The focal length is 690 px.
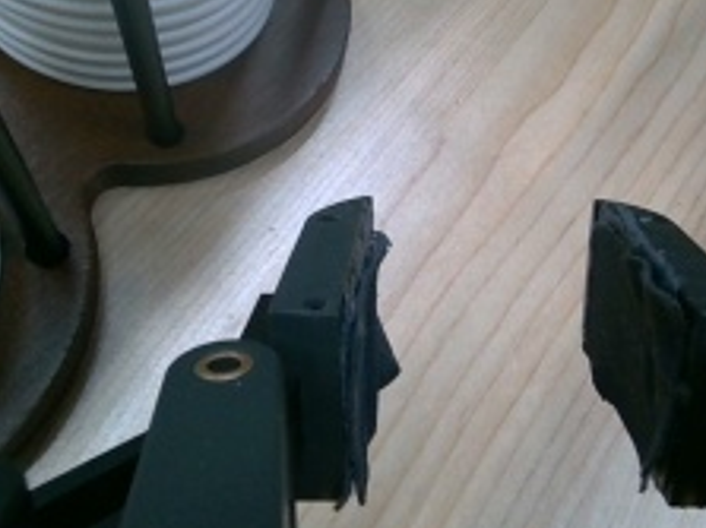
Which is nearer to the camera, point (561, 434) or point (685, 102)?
point (561, 434)

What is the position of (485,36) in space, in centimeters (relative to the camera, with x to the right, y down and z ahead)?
(4.2, -7.1, 20.8)

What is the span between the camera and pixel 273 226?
0.173 metres

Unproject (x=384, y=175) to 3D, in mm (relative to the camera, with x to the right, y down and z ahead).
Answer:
(9, -24, 183)

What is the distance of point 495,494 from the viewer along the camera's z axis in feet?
0.503

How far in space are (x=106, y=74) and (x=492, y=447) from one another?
0.124 meters

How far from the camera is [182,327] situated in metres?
0.160

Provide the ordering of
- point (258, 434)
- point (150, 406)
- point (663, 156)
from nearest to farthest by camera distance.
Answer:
point (258, 434) < point (150, 406) < point (663, 156)

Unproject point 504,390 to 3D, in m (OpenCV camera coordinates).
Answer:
(0.037, 0.030, 0.163)

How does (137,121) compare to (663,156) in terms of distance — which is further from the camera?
(663,156)

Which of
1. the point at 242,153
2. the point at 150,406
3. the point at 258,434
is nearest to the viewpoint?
the point at 258,434

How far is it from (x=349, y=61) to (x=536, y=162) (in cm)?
6.1

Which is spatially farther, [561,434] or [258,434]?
[561,434]

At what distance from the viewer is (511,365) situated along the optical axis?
16.6cm

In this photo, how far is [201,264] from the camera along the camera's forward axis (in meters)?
0.166

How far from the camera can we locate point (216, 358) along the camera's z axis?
7.3 cm

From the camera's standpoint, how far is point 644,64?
0.699 ft

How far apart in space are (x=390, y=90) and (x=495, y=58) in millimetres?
37

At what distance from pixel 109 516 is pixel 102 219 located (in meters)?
0.111

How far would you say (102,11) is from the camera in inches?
5.71

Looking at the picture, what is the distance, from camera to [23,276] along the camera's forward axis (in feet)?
0.486

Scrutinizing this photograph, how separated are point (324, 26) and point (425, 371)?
0.319 feet
